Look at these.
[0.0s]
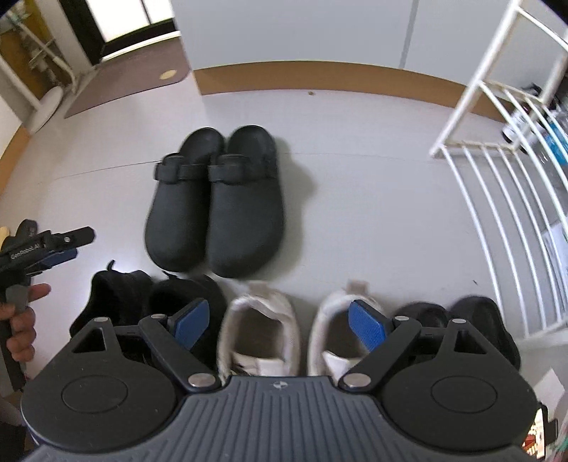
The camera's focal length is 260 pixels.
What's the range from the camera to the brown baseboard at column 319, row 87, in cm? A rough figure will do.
56
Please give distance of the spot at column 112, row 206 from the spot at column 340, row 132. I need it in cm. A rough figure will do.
51
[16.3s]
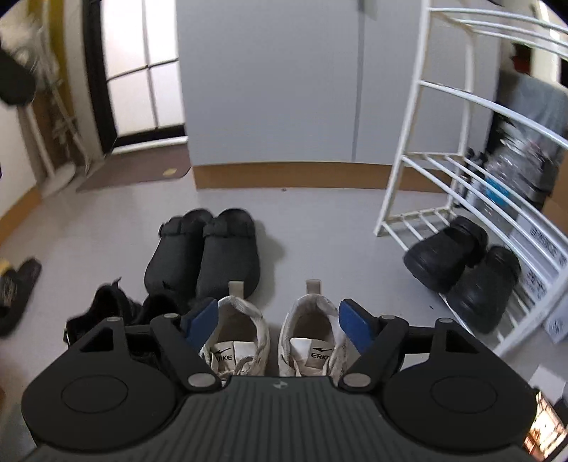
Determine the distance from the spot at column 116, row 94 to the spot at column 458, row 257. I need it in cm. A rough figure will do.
157
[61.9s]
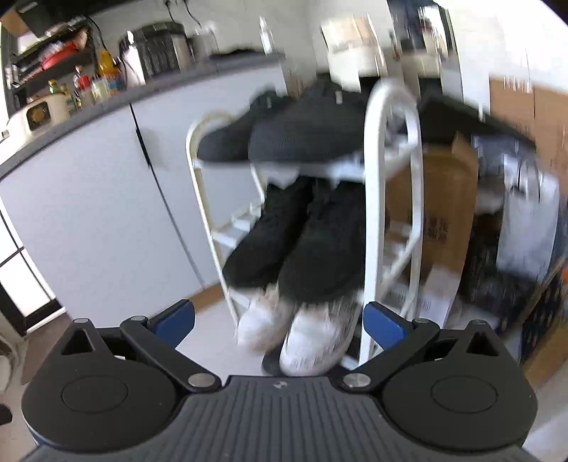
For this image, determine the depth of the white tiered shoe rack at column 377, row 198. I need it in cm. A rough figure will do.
26
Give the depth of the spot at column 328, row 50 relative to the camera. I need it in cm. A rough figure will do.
79
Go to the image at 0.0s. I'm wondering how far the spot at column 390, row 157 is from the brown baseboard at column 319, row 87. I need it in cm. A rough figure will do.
26
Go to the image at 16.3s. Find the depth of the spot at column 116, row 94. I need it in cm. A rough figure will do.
102
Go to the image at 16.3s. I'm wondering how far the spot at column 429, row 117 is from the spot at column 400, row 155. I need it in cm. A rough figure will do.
29
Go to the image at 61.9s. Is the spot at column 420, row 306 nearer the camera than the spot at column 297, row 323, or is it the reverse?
spot at column 297, row 323
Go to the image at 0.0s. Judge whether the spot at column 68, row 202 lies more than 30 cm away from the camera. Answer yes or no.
yes
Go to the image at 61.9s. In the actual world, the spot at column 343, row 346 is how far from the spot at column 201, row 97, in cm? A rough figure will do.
73
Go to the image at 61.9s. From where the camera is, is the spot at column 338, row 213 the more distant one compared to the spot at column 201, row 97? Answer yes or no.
no
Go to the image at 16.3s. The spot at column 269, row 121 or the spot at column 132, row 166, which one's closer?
spot at column 269, row 121
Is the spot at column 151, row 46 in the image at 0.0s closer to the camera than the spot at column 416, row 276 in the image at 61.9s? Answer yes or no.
no
